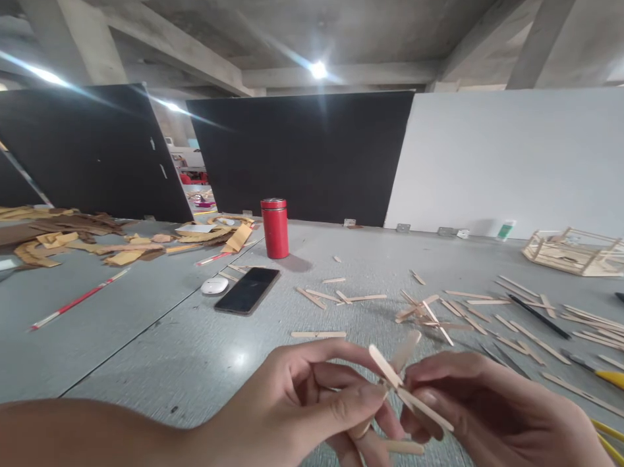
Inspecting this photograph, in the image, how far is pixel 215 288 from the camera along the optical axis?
1.545 ft

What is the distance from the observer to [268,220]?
0.570 metres

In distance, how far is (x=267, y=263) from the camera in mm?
598

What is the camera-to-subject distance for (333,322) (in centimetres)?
39.7

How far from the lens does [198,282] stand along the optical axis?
0.514m

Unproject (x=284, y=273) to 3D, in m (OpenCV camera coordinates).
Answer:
(-0.069, 0.136, 0.551)

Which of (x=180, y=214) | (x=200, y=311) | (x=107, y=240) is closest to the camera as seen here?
(x=200, y=311)

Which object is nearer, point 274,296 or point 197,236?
point 274,296

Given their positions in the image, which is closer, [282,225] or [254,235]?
[282,225]

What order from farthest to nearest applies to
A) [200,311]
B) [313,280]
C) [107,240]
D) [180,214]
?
[180,214], [107,240], [313,280], [200,311]

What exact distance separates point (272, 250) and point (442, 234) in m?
0.673

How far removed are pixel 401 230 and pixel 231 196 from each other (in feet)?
2.570

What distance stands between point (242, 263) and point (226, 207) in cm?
57.8

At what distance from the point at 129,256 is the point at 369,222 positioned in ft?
2.685

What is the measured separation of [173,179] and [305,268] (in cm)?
66.3

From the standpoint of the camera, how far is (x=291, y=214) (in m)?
0.986

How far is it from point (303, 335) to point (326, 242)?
0.431 m

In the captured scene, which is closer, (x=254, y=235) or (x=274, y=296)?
(x=274, y=296)

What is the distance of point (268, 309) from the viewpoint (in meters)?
0.427

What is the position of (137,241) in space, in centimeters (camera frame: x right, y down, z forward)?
(-56.7, 3.2, 70.9)

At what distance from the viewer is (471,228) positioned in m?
0.823

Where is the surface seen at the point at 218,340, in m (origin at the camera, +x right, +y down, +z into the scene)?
(-0.153, 0.234, 0.358)

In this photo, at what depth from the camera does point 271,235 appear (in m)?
0.593
